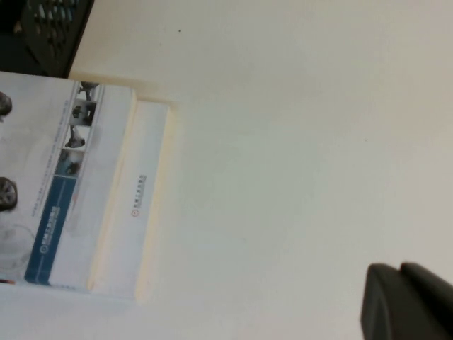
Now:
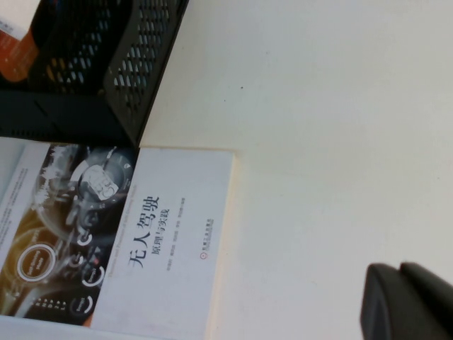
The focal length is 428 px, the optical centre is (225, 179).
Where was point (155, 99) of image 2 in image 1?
[82, 36]
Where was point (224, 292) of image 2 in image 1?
[155, 249]
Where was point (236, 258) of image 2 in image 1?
[169, 215]
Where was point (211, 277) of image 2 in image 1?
[143, 234]
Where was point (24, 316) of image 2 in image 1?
out of view
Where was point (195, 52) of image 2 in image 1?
out of view
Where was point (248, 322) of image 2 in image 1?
[179, 278]
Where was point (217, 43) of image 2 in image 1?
out of view
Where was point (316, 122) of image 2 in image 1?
[255, 76]
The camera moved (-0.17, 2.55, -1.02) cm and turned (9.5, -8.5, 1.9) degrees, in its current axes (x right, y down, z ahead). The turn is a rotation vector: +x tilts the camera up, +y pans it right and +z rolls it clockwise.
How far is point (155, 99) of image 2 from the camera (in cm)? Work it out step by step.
In image 1: (82, 36)
Lens distortion: small
Corrected for the turn = (82, 36) rotated by (-9.5, 8.5, -1.9) degrees = (151, 119)
Parallax in y = 119 - 99 = 20 px
Pixels from centre = 119 - 179 = -60 px
Depth = (focal length * move down - pixels from centre * move ahead) / parallax = (428 * 2.55 - (-60) * (-1.02)) / 20 = (1091.4 - 61.2) / 20 = 1030.2 / 20 = 51.5 cm
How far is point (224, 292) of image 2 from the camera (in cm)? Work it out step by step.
In image 1: (155, 249)
Lens distortion: small
Corrected for the turn = (155, 249) rotated by (-9.5, 8.5, -1.9) degrees = (221, 325)
Parallax in y = 325 - 292 = 33 px
Pixels from centre = 325 - 179 = 146 px
Depth = (focal length * move down - pixels from centre * move ahead) / parallax = (428 * 2.55 - 146 * (-1.02)) / 33 = (1091.4 - (-148.92)) / 33 = 1240.32 / 33 = 37.6 cm
